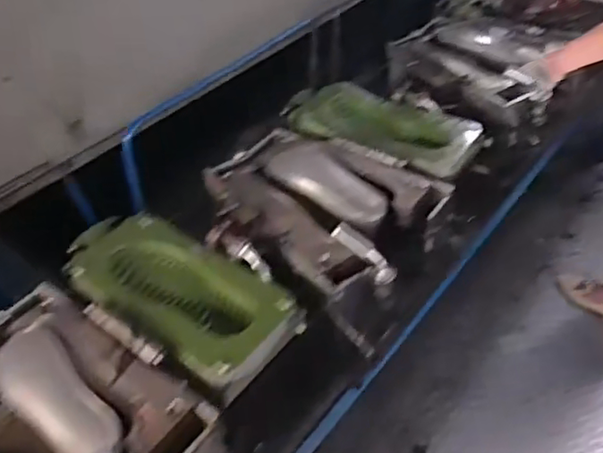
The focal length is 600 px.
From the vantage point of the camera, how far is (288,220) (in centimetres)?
100.4

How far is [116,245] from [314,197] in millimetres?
344

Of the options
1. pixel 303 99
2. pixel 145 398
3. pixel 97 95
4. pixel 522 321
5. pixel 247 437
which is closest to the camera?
pixel 145 398

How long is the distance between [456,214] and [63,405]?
791 millimetres

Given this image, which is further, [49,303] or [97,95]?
[97,95]

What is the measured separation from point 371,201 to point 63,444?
0.604 metres

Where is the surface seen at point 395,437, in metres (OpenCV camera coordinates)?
(0.239, 0.536, 1.578)

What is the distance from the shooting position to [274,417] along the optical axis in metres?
0.894

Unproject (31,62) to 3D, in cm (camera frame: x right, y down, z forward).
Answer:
(-67.8, -41.3, 146.7)

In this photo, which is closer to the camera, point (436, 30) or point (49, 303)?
point (49, 303)

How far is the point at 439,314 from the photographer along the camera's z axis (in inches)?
76.10

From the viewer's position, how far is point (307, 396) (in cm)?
93.4

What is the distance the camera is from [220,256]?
961 millimetres

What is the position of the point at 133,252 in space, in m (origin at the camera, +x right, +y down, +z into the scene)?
(-0.271, 0.042, 0.965)

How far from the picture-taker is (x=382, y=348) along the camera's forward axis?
1.056m

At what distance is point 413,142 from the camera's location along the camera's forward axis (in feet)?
3.898

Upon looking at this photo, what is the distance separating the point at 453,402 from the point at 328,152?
853 millimetres

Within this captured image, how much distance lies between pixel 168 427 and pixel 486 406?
1104mm

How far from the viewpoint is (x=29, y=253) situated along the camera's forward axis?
1.522 metres

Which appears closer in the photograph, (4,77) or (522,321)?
(4,77)

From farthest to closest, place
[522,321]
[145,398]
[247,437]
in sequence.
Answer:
[522,321] > [247,437] > [145,398]

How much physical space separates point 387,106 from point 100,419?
857 millimetres

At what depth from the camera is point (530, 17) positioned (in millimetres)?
1500
